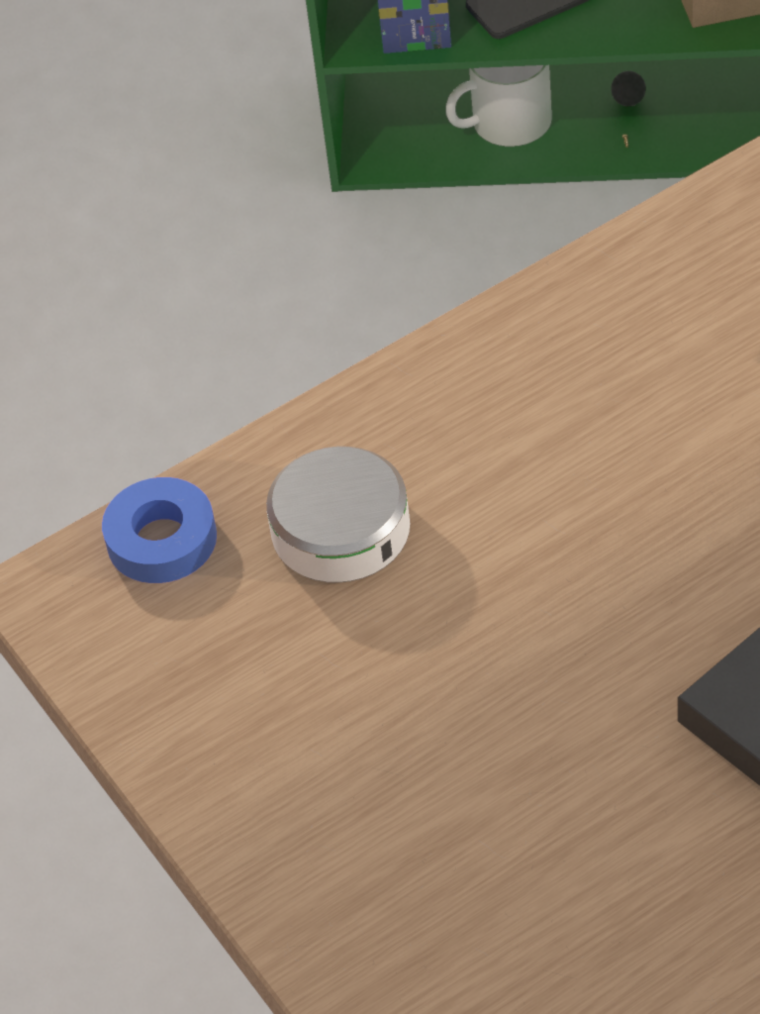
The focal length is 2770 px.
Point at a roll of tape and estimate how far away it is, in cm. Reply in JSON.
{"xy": [166, 552], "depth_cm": 167.5}
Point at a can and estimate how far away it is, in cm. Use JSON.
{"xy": [338, 514], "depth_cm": 166.1}
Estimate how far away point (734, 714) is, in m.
1.56
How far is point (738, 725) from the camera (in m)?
1.55
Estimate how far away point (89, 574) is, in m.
1.69
